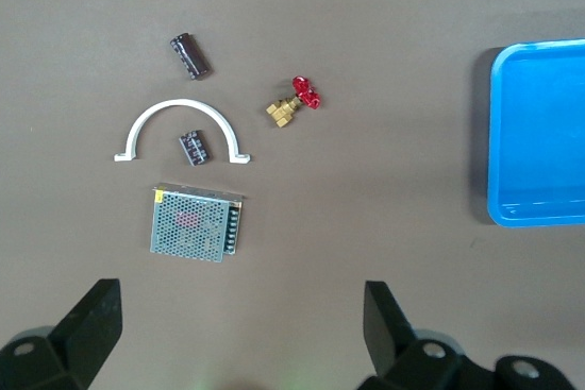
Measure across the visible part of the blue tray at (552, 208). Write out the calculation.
True span ≈ 26.3 cm
Edges: (546, 41), (546, 225)
Span in pixels = 225 - 41 = 184 px
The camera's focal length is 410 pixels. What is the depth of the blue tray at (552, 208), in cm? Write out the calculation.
Distance = focal length · true span / span in pixels = 410 · 26.3 / 184 = 58.6 cm
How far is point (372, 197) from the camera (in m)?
0.630
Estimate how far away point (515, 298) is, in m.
0.652
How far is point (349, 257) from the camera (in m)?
0.650
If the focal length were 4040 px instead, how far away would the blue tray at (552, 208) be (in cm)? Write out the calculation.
Distance = focal length · true span / span in pixels = 4040 · 26.3 / 184 = 577.5 cm
